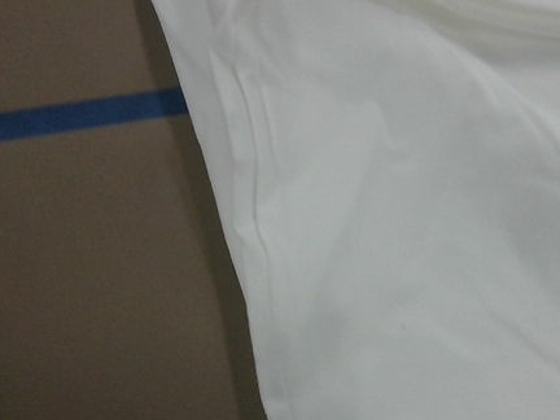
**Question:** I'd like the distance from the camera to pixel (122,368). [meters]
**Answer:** around 0.190 meters

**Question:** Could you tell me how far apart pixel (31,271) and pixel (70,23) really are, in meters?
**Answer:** around 0.086 meters

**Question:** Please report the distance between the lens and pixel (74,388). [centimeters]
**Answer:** around 18.7 centimeters

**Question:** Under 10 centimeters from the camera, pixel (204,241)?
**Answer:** no

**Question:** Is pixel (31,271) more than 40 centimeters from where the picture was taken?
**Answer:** no

